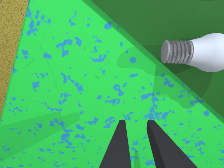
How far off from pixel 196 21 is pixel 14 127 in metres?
0.17

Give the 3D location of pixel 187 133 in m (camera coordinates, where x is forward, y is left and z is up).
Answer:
(0.139, -0.070, -0.045)

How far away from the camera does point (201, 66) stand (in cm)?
8.8

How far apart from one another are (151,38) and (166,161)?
71mm

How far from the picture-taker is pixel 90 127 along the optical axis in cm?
13.6

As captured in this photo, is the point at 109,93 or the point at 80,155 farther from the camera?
the point at 80,155

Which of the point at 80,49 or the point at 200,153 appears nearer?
the point at 80,49

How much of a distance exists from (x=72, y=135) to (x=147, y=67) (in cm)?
9.3

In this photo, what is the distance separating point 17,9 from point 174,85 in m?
0.84

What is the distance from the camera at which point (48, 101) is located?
0.407 ft

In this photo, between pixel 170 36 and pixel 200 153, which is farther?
pixel 200 153

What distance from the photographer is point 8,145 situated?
149mm

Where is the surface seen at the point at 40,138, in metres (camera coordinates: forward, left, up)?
(0.144, 0.069, -0.052)

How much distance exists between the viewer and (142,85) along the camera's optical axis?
11.6 cm

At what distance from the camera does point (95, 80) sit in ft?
0.38

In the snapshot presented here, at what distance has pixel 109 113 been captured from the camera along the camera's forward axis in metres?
0.13

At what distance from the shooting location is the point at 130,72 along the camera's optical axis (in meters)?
0.11

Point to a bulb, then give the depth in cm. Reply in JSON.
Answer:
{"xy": [196, 52], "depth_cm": 8.3}
